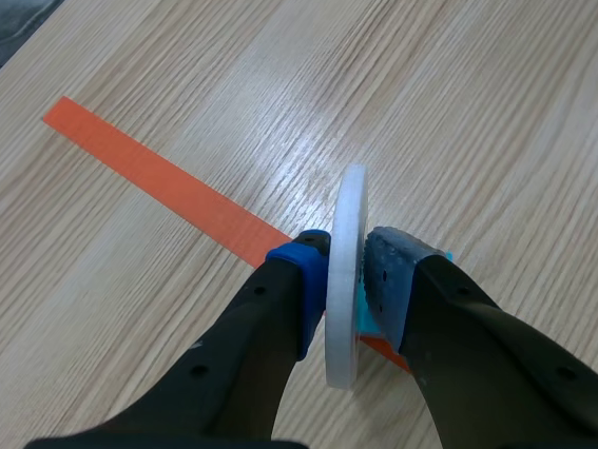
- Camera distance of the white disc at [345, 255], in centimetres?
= 10.1
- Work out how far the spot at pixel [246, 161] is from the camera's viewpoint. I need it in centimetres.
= 21.5
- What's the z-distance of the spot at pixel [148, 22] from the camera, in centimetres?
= 26.9
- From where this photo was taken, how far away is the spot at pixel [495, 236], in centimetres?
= 17.0
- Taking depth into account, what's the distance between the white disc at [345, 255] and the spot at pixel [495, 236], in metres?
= 0.099
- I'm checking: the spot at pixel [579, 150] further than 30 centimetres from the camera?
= No.
